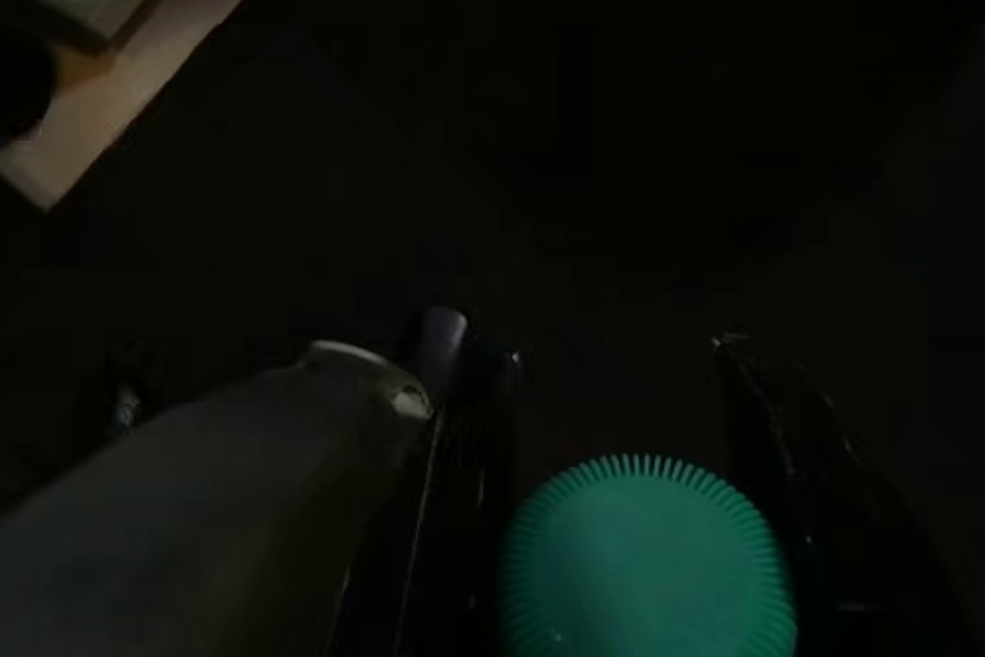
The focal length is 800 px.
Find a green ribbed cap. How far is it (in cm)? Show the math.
Pixel: (647, 602)
Opposite edges: (501, 588), (788, 588)
Size in the image = 788 - 501 = 287 px
True size ≈ 2.5 cm
Distance from the camera = focal length * true size / size in the image = 800 * 2.5 / 287 = 7.0 cm
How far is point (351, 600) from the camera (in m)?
0.067
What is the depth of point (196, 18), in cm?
56.2
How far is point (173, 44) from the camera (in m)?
0.562
